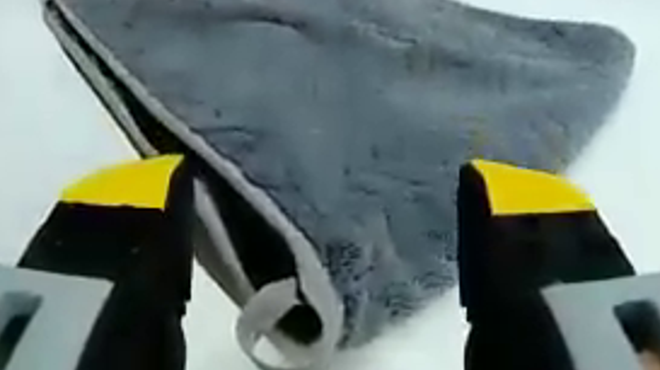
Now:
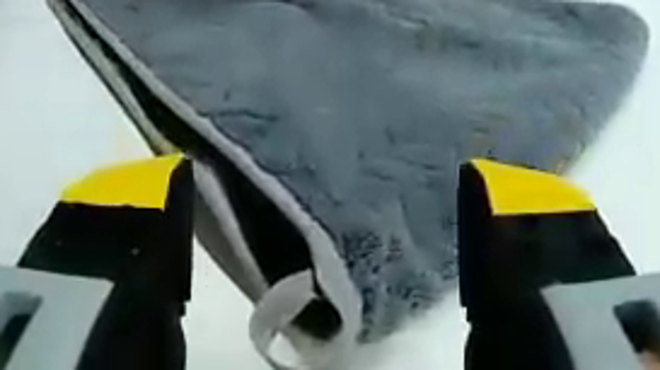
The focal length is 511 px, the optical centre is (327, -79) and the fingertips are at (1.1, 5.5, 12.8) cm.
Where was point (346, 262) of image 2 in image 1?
[328, 271]
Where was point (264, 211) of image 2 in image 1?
[252, 222]
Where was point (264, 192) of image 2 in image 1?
[252, 205]
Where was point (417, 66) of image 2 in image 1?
[405, 85]
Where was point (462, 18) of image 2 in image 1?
[452, 38]
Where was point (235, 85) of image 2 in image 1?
[227, 103]
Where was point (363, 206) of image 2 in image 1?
[348, 219]
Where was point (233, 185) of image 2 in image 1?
[223, 197]
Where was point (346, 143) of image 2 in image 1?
[333, 160]
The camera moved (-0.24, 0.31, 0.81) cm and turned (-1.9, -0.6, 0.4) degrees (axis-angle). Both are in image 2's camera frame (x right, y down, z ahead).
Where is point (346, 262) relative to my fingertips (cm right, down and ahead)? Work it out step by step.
In image 1: (328, 271)
Lens distortion: too large to triangulate
Depth by eye ~ 11.5 cm
Right of the camera ~ 0.5 cm
Down from the camera ~ 9.2 cm
Offset = (right, down, depth) - fingertips = (0.5, 9.2, 11.5) - (1.1, 5.5, 12.8) = (-0.6, 3.7, -1.3) cm
Between the fingers? no
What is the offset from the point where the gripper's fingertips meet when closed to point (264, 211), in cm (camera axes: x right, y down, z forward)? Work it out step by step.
In image 1: (252, 222)
Lens distortion: too large to triangulate
Depth by eye ~ 14.6 cm
Right of the camera ~ -2.0 cm
Down from the camera ~ 9.4 cm
Offset = (right, down, depth) - fingertips = (-2.0, 9.4, 14.6) - (1.1, 5.5, 12.8) = (-3.1, 3.9, 1.8) cm
Between the fingers? no
